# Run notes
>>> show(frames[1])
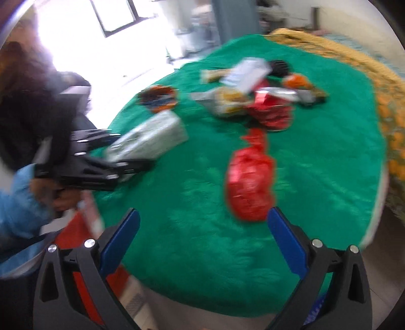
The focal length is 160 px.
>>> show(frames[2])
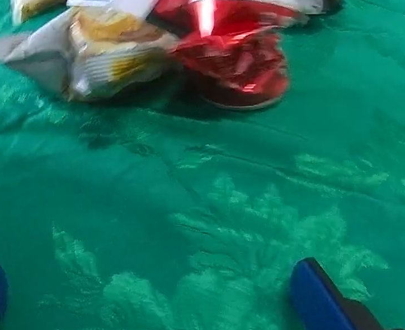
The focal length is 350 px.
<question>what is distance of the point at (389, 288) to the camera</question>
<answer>About 11.0 centimetres.</answer>
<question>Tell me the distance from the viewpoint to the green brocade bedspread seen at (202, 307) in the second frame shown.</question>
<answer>About 10.8 centimetres.</answer>
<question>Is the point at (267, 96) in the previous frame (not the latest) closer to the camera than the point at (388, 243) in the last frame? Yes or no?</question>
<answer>No.</answer>
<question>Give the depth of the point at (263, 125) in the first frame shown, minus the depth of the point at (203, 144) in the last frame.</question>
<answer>5.9 centimetres.</answer>
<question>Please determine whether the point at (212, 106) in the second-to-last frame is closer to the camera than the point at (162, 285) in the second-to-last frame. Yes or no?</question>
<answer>No.</answer>
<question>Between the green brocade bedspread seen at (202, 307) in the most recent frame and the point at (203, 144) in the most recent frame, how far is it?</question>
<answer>About 7.4 centimetres.</answer>
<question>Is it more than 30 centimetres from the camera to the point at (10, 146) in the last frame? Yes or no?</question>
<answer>No.</answer>
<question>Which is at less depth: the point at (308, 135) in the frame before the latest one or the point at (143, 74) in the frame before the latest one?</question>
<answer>The point at (308, 135) in the frame before the latest one.</answer>
